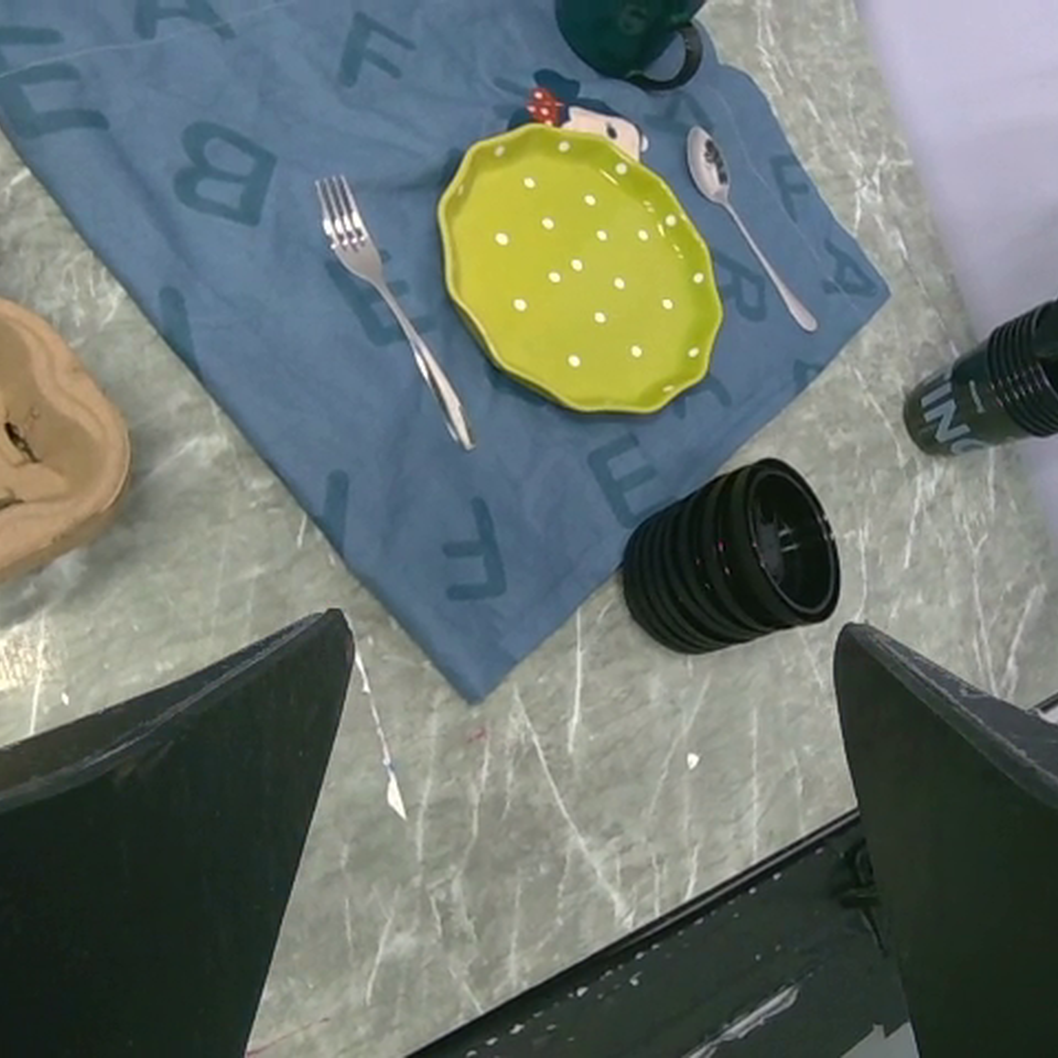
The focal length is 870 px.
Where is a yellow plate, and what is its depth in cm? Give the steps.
Position in the image: (578, 274)
Edge pixels: (494, 139), (664, 404)
Size in the image = √((664 − 494)² + (404 − 139)²) = 315 px
Actual size ≈ 19.4 cm
Depth = focal length × actual size / size in the image = 870 × 19.4 / 315 = 53.6 cm
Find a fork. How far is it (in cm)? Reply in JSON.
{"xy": [344, 225], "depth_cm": 48.0}
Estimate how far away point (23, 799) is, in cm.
7.2
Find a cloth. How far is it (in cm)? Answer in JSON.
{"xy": [177, 122], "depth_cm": 44.5}
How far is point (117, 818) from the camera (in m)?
0.083
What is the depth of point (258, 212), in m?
0.456
